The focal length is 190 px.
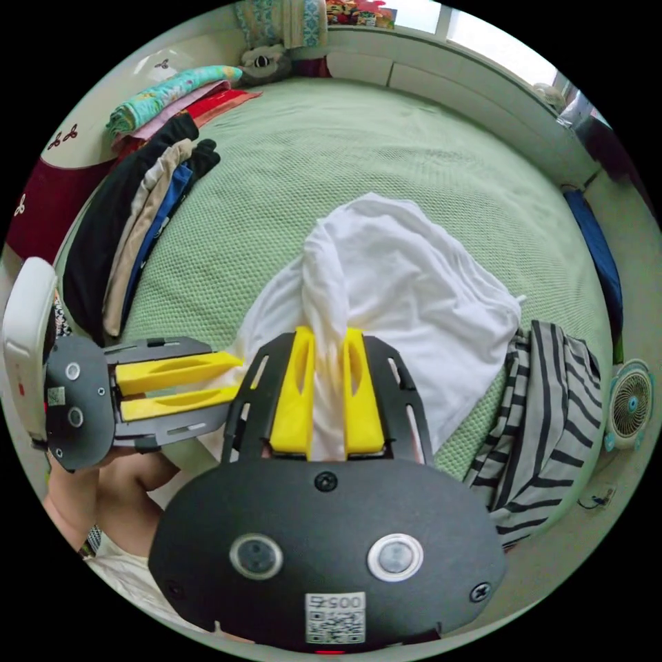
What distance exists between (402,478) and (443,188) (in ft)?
1.282

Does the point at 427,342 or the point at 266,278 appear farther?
the point at 266,278

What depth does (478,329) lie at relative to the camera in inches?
6.30

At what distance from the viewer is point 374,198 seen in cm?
18.8

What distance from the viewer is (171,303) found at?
204mm

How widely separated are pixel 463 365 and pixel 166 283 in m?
0.381

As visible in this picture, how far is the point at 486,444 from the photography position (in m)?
0.157

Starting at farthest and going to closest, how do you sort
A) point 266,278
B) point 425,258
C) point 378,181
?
point 378,181 > point 266,278 > point 425,258

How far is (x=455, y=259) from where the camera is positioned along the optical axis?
17.8 centimetres

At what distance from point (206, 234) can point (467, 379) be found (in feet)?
1.198

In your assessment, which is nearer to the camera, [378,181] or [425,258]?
[425,258]

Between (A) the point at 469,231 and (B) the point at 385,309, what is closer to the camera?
(B) the point at 385,309

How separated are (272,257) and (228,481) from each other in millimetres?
219

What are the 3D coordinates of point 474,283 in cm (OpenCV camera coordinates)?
(15.8, -5.7, 17.8)

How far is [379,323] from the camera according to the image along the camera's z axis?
0.585 ft

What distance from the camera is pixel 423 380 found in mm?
159

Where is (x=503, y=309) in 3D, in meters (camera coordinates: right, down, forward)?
(0.184, -0.028, 0.160)

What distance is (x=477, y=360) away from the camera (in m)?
0.163

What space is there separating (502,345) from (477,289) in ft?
0.220

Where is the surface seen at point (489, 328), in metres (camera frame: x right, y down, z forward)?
(0.158, -0.006, 0.157)

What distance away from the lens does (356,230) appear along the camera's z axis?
18.3 centimetres

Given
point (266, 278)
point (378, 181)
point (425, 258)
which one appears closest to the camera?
point (425, 258)

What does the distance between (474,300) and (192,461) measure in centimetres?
37.3
